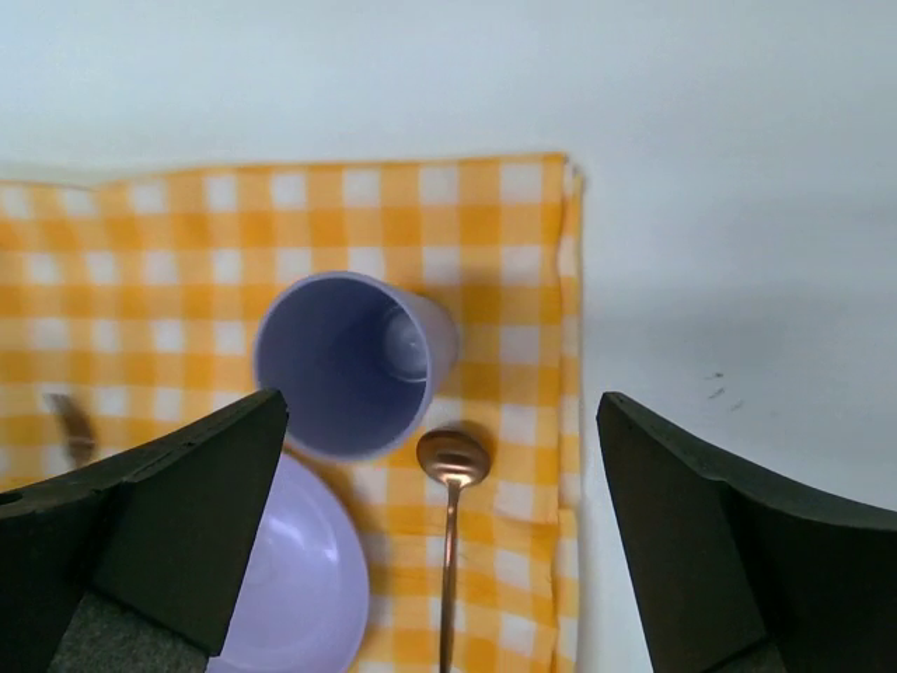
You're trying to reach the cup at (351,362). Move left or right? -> Going by the photo, left.
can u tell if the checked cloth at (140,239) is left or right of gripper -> Left, that's it.
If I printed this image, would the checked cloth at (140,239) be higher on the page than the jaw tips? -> Yes.
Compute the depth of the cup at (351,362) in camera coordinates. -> I'd estimate 33.2 cm.
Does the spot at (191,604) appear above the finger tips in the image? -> No.
